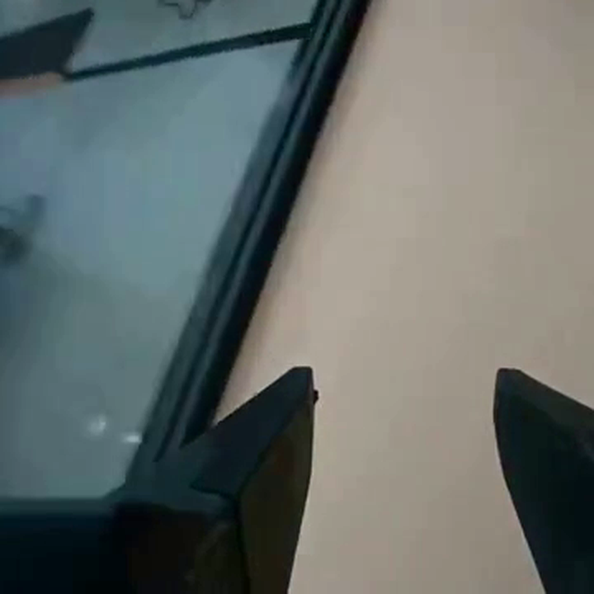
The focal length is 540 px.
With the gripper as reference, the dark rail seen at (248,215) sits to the left.
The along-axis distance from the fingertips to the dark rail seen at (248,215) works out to 20 cm.
